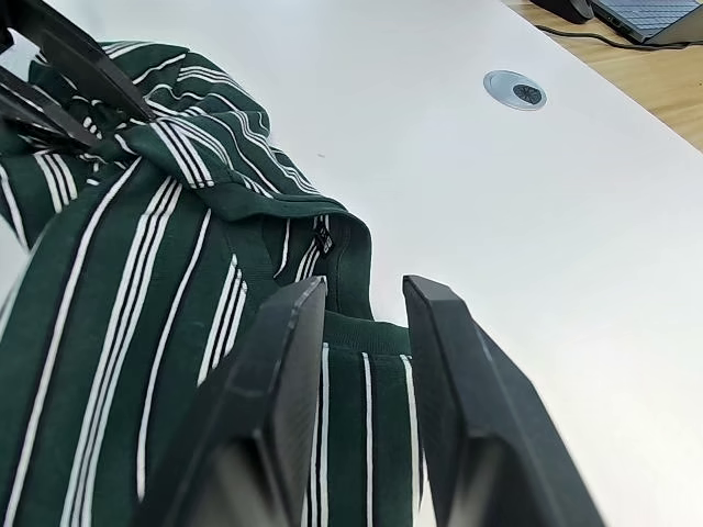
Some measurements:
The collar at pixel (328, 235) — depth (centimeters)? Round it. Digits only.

18

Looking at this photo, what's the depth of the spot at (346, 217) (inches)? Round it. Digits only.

7

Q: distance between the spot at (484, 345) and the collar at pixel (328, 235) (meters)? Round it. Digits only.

0.12

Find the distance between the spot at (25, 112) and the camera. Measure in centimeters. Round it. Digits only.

15

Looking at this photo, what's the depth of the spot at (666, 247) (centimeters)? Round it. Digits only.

24

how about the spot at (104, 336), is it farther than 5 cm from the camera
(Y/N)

Y.

